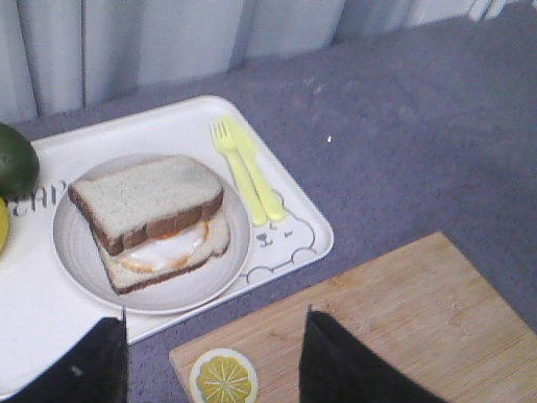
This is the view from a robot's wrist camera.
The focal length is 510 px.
will need to grip the sandwich at 154,216, how wide is it
[mm] Just the number. 128
